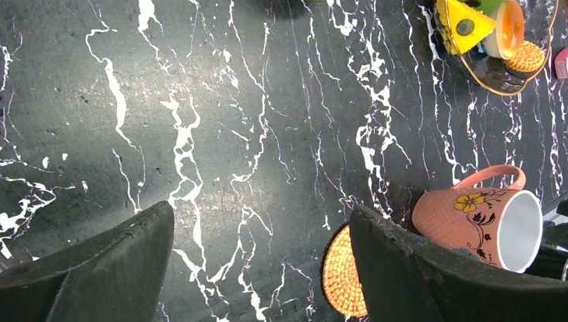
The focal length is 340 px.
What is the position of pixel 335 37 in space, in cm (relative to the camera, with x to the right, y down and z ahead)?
(4.9, -12.0, 33.3)

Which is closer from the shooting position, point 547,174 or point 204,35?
point 204,35

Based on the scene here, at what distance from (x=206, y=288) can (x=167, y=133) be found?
0.131 metres

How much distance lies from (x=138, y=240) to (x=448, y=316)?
0.288 ft

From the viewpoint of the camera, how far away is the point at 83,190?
0.226 meters

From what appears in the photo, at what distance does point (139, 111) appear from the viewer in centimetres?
24.3

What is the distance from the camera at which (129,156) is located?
9.48 inches

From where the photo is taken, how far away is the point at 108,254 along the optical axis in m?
0.085

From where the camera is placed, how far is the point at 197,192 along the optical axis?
26.9cm

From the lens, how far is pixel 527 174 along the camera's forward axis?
0.541 m

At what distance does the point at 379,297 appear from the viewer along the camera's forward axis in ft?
0.360

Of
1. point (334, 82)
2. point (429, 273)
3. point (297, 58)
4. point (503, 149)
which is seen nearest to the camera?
point (429, 273)

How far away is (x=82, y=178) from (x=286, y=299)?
0.208 m

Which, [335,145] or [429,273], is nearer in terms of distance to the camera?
[429,273]

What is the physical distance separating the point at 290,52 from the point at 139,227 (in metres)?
0.239

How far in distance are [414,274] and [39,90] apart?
24.1 cm

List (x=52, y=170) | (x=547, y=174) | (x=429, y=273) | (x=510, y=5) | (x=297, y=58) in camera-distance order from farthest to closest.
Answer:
(x=547, y=174) → (x=510, y=5) → (x=297, y=58) → (x=52, y=170) → (x=429, y=273)

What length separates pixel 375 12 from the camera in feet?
1.178

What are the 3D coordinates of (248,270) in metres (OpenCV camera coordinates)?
(-0.032, 0.098, 0.297)

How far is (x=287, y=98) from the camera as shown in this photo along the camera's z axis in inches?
12.15

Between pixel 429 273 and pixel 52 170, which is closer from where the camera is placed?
pixel 429 273

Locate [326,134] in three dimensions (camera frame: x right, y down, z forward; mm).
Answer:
(41, -26, 334)
